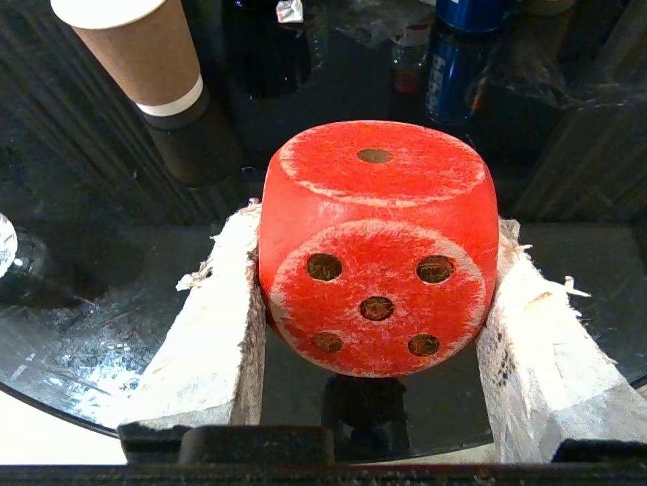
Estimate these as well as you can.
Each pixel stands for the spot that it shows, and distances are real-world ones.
- line length the spot at pixel (540, 67) to the spot at pixel (581, 134): 0.065 m
- distance from camera to the spot at pixel (196, 196): 0.306 m
- the spot at pixel (34, 260) distance from lens: 0.296 m
